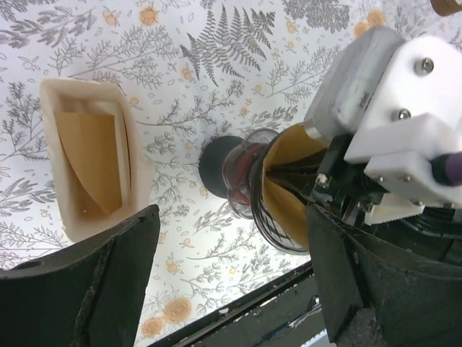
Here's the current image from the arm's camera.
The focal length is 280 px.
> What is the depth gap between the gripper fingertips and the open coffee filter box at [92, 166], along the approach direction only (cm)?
Approximately 11.1 centimetres.
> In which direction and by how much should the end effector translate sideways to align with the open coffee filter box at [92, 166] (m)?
My estimate is 0.143 metres left.
